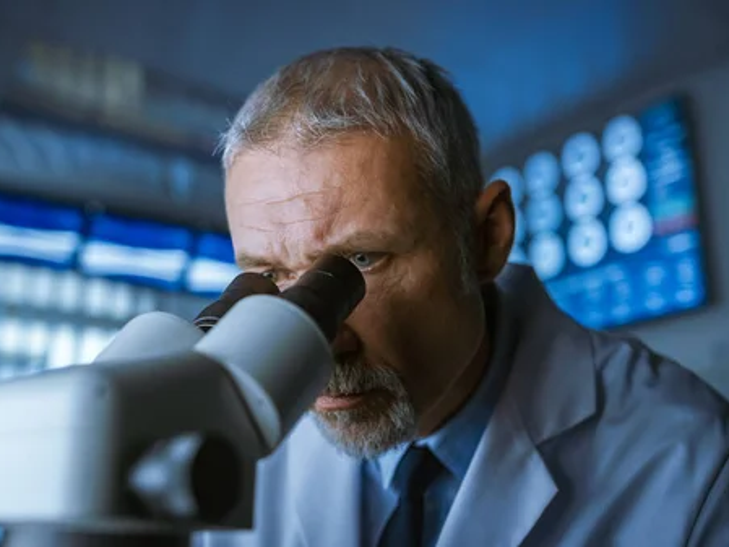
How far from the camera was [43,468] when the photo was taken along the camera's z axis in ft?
1.28

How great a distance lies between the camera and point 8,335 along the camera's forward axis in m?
3.67

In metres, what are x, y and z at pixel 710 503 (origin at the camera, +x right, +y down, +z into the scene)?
(0.48, 0.32, 1.13)

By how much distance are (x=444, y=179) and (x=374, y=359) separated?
29 centimetres

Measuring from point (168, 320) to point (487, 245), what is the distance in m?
0.77

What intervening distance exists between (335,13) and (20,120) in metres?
1.55

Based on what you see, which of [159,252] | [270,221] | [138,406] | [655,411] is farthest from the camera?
[159,252]

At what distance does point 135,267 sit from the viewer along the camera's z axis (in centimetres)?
404

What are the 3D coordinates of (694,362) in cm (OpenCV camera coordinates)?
(130, 35, 323)

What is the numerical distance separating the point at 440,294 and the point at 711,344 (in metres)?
2.46

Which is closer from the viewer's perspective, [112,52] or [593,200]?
[112,52]

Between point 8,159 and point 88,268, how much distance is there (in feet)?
2.10

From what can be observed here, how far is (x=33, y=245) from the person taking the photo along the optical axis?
3771 mm

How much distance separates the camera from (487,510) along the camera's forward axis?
3.69ft

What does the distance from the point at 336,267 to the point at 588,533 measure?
677mm

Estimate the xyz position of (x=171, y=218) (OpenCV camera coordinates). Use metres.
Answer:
(-1.04, -0.30, 4.25)

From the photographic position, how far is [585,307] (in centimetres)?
354

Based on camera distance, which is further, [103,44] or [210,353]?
[103,44]

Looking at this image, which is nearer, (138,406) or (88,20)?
(138,406)

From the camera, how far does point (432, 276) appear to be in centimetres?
106

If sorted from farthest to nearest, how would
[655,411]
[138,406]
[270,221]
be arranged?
1. [655,411]
2. [270,221]
3. [138,406]

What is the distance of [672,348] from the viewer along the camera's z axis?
3.32 metres

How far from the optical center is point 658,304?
3264mm
